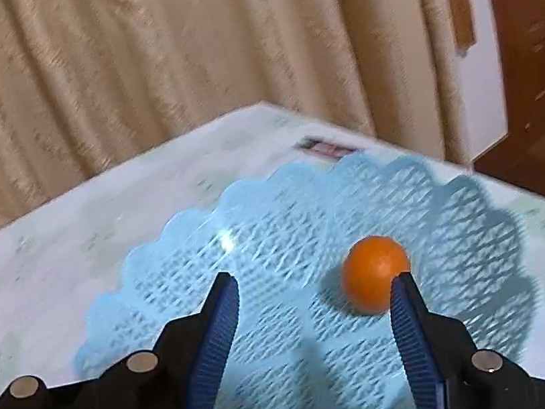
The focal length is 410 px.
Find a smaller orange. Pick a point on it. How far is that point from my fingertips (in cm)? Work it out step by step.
Where the fingertips would meet: pixel (313, 294), depth ~ 12.9 cm
Smaller orange: pixel (376, 260), depth ~ 19.8 cm
Ahead = object depth - fingertip depth = 19.8 - 12.9 = 6.9 cm
Right of the fingertips ~ 3.1 cm
Down from the fingertips ~ 0.3 cm
Straight-line distance = sqrt(ahead**2 + right**2 + down**2) = sqrt(6.9**2 + 3.1**2 + 0.3**2) = 7.6 cm
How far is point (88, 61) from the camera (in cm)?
67.5
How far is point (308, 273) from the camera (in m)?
0.25
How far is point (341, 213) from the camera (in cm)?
25.7
